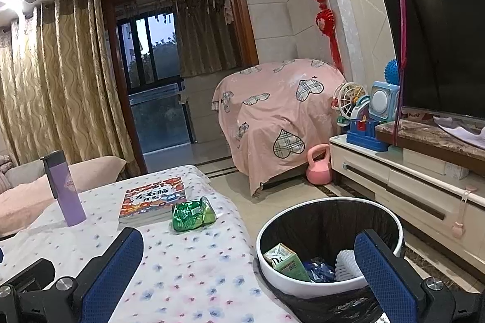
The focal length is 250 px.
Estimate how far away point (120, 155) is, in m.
2.267
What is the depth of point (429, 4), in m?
0.701
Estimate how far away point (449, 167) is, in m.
0.709
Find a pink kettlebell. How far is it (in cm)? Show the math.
Pixel: (318, 173)
Opposite edges: (316, 145), (320, 184)
Size in pixels = √((320 - 316)² + (184 - 145)²) = 39 px
Actual size ≈ 26.1 cm
Depth = focal length · actual size / size in pixels = 250 · 26.1 / 39 = 167.3 cm
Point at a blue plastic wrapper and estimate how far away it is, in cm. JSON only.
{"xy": [318, 270], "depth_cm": 37.2}
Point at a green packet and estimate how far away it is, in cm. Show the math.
Pixel: (190, 214)
Opposite edges: (172, 220), (212, 208)
Size in pixels = √((212 - 172)² + (220 - 208)²) = 42 px
Actual size ≈ 7.9 cm
Depth = focal length · actual size / size in pixels = 250 · 7.9 / 42 = 47.0 cm
